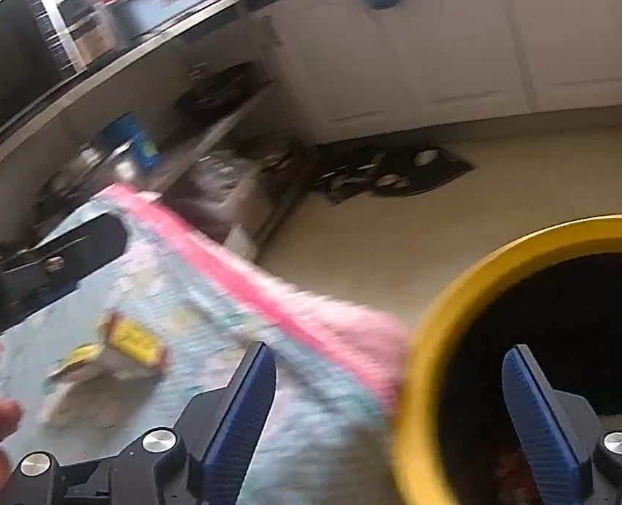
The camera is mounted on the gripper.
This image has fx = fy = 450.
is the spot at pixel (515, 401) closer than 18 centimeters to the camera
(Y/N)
Y
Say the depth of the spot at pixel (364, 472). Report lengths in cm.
Approx. 21.3 centimeters
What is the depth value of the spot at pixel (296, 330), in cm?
Approx. 27.8 centimeters
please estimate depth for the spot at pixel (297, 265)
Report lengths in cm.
Approx. 136.2 centimeters
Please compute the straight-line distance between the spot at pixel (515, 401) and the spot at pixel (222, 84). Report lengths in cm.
Approx. 152.9 centimeters
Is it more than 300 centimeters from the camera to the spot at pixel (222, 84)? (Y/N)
N
